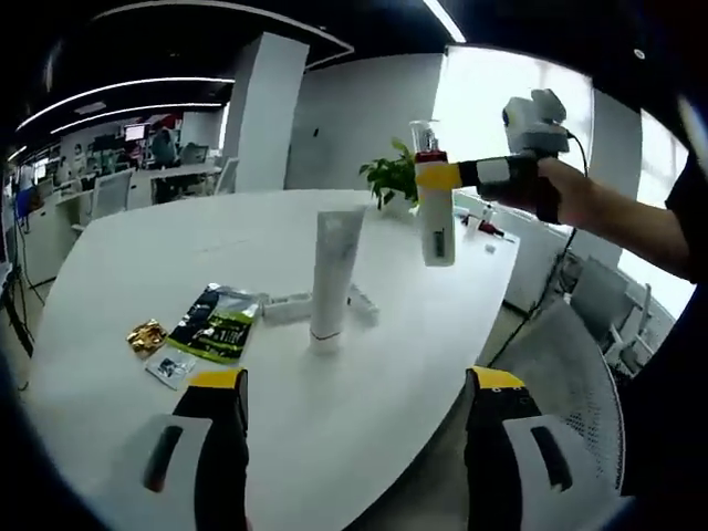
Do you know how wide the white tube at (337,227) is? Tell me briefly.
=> Something like 0.041 metres.
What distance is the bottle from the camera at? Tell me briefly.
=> That's 0.234 metres.
